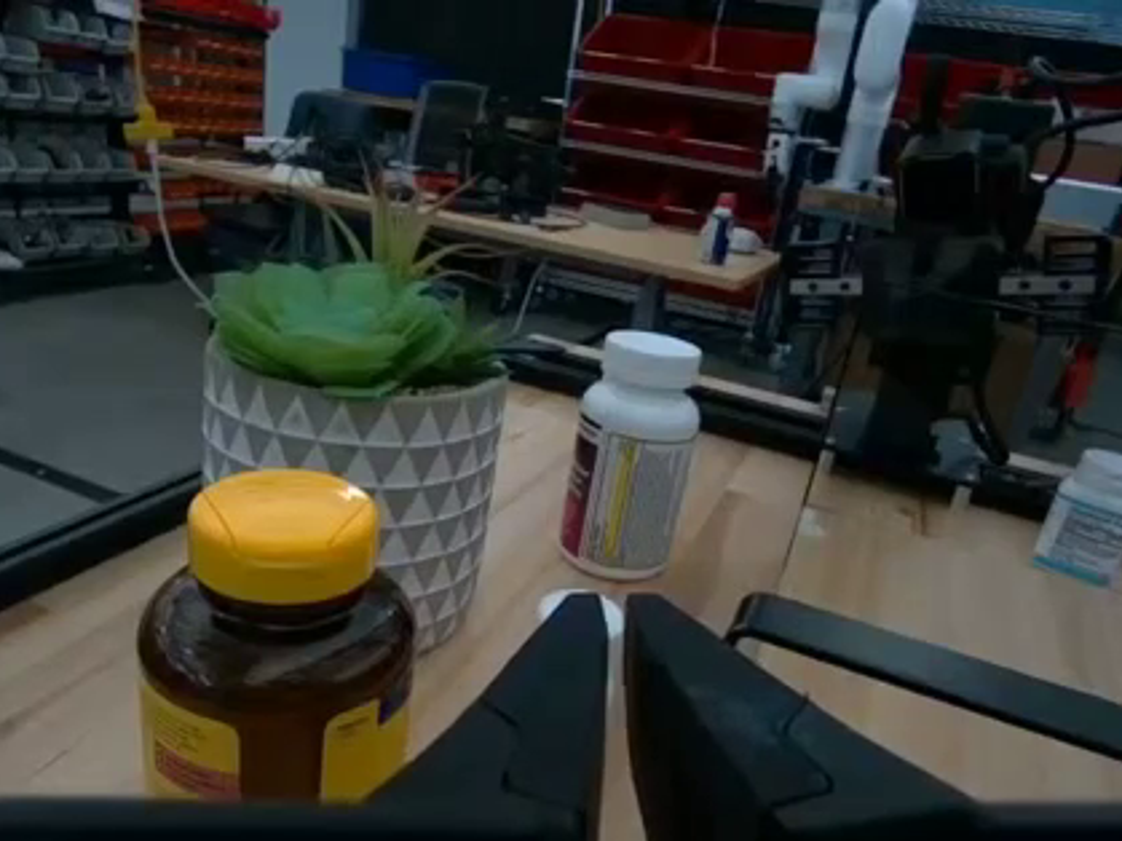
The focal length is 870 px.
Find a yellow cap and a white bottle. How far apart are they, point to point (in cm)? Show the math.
Yellow cap: pixel (282, 520), depth ≈ 20.9 cm
White bottle: pixel (638, 424), depth ≈ 45.5 cm
Gap in the image plane ≈ 12.0 cm
Depth gap = 45.5 − 20.9 = 24.6 cm
Straight-line distance = √(gap in the image plane² + depth gap²) = √(12.0² + 24.6²) = 27.4 cm
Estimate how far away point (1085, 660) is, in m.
0.489
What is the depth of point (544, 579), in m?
0.480
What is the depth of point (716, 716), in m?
0.073
